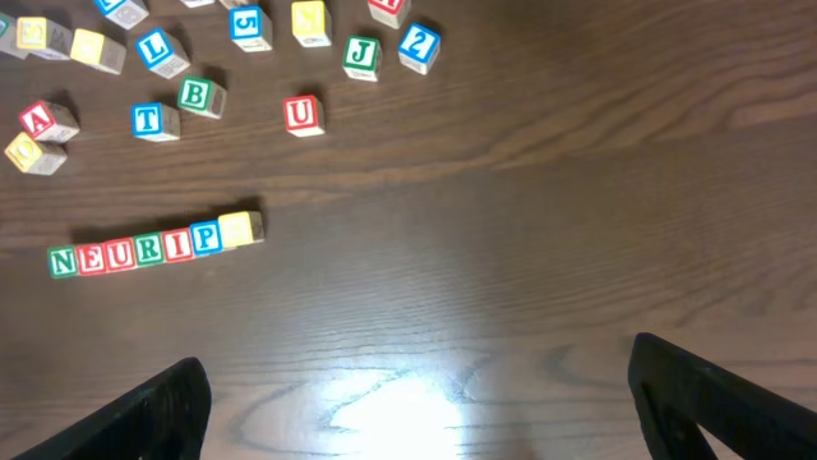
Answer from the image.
remaining end effector advance to the blue block near column 206, row 234 - 28.5 centimetres
side shift to align with the blue block near column 206, row 234 - 19.2 centimetres to the left
